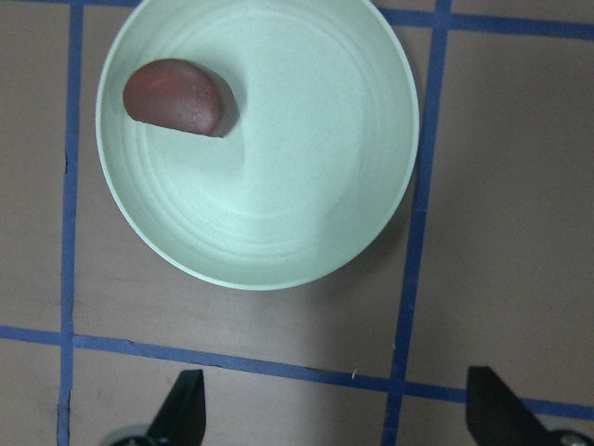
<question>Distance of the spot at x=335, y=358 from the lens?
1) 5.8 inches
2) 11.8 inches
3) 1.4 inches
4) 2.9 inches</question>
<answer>2) 11.8 inches</answer>
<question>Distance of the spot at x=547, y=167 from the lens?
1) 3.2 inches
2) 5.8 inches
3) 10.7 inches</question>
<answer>3) 10.7 inches</answer>
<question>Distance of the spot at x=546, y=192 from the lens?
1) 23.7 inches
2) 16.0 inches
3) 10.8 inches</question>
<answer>3) 10.8 inches</answer>
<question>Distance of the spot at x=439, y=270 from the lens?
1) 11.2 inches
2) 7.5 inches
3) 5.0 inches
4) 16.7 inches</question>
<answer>1) 11.2 inches</answer>
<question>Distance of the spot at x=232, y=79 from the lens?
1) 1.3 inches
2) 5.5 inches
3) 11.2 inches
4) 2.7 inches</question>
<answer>3) 11.2 inches</answer>
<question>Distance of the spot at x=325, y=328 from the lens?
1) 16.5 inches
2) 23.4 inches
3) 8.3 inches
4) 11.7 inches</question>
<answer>4) 11.7 inches</answer>
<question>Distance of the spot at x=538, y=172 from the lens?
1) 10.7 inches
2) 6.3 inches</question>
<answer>1) 10.7 inches</answer>
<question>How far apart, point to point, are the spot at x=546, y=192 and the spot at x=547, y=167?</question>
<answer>0.6 inches</answer>
